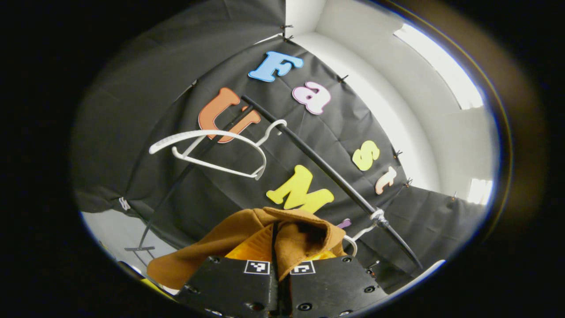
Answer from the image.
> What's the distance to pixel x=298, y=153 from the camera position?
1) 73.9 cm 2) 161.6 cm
1)
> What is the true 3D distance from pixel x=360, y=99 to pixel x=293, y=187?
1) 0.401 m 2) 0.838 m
2)
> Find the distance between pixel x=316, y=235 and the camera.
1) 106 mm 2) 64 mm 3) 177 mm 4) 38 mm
1)
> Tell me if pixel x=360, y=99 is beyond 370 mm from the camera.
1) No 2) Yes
2)
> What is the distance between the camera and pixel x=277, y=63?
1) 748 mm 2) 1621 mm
1)
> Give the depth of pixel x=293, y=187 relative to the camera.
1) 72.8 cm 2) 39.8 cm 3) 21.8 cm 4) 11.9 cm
1)
